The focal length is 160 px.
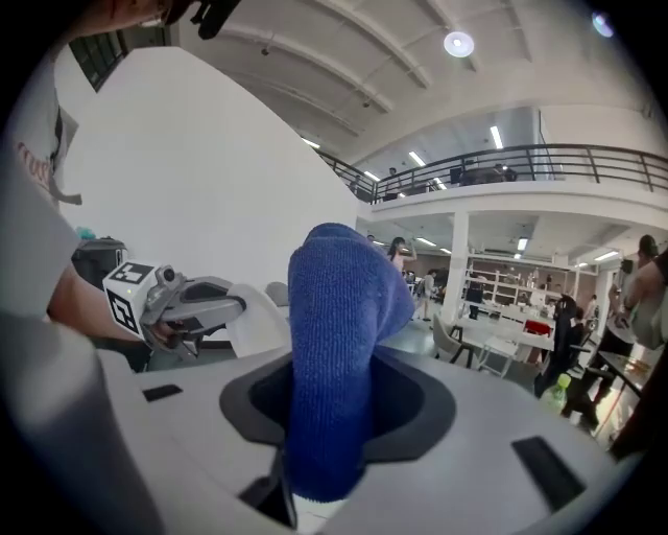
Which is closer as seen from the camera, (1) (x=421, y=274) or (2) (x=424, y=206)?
(2) (x=424, y=206)

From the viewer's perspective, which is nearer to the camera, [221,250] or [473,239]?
[221,250]

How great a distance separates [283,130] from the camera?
56.74 inches

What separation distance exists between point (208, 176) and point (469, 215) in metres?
3.919

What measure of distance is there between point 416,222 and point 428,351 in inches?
129.26

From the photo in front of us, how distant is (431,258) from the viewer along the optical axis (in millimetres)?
6582

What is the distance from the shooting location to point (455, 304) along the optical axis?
7.743 ft

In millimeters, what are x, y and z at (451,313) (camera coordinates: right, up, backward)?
(2044, -823, -2402)

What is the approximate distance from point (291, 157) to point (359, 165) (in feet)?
18.276

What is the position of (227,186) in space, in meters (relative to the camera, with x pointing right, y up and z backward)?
(-1.060, 0.785, -1.234)

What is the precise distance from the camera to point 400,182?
4010 millimetres

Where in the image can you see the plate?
(258,323)

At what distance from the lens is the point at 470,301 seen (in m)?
2.330

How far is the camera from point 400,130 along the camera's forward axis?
3.502 m

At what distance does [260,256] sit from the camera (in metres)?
1.534

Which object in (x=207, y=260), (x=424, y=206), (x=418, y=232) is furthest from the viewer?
(x=418, y=232)

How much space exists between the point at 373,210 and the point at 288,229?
316.4cm

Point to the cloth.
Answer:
(336, 366)

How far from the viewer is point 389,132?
379.9 cm
